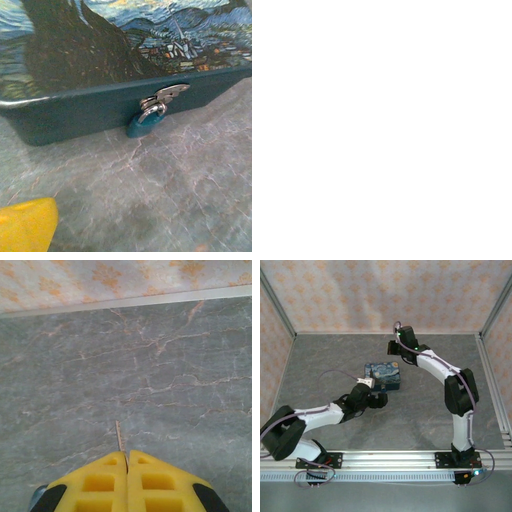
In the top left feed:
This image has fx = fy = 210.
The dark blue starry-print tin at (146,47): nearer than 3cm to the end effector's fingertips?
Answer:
No.
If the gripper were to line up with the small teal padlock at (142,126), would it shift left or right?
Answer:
Left.
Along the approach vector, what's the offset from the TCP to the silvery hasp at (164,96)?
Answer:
About 4.7cm.
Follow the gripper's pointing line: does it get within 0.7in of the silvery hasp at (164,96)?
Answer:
No.
